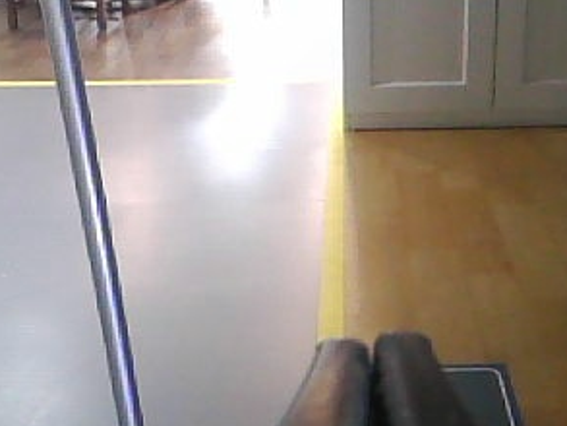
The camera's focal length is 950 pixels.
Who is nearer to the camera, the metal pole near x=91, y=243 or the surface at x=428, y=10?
the metal pole near x=91, y=243
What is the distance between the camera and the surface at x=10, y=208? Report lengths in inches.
about 97.8 in
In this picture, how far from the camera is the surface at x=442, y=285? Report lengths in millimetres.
about 1954 mm
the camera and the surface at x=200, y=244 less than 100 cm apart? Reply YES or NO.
NO
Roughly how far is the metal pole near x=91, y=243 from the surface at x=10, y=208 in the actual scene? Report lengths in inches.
about 64.8 in
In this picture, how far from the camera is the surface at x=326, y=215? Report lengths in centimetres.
about 227.9 cm
